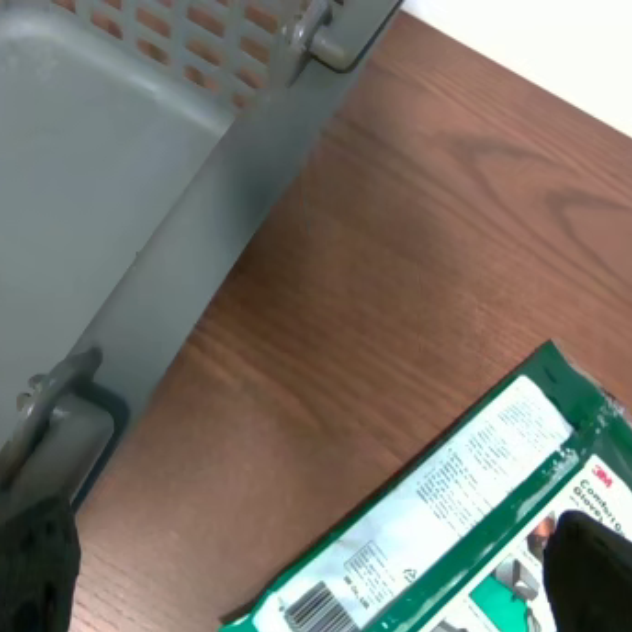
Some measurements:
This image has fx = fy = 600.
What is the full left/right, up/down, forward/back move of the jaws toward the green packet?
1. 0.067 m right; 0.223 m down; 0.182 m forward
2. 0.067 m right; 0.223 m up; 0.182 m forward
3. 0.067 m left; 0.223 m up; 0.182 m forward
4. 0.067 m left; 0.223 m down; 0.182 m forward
1
